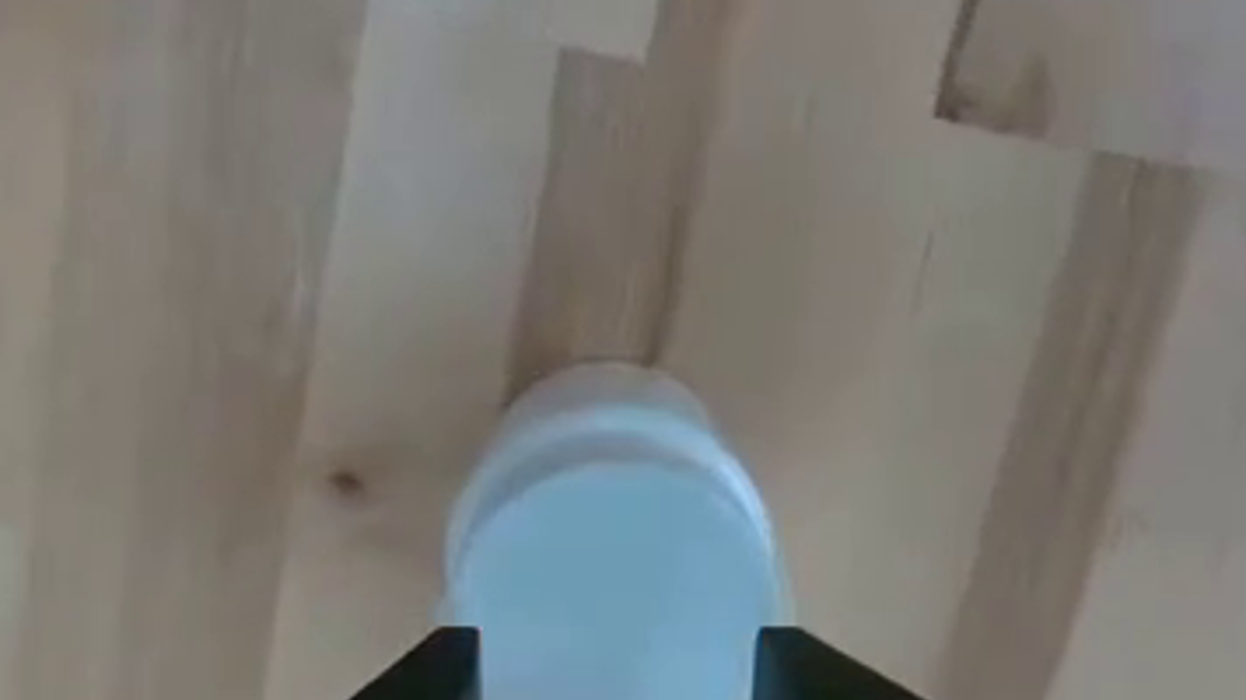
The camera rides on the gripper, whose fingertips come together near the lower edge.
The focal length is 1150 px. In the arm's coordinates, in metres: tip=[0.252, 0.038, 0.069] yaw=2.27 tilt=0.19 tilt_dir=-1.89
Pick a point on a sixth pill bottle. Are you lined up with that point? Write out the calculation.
Sixth pill bottle: pixel (610, 572)
Where the gripper would land: (640, 663)
Error right in the picture ≈ -0.003 m
Error up in the picture ≈ 0.009 m
Picture right, in the arm's axes = (cos(yaw), sin(yaw)) = (cos(2.27), sin(2.27)) = (-0.644, 0.765)
Picture up, in the arm's axes = (-sin(yaw), cos(yaw)) = (-0.765, -0.644)
Move = error right × picture right + error up × picture up = -0.003 × (-0.644, 0.765) + 0.009 × (-0.765, -0.644) = (-0.005, -0.008) m
New position = tip + move = (0.252, 0.038) + (-0.005, -0.008) = (0.247, 0.030) m
Length of the move = √((-0.005)² + (-0.008)²) = 0.009 m
Lined up (within 0.02 m)? 0.009 < 0.02, so yes
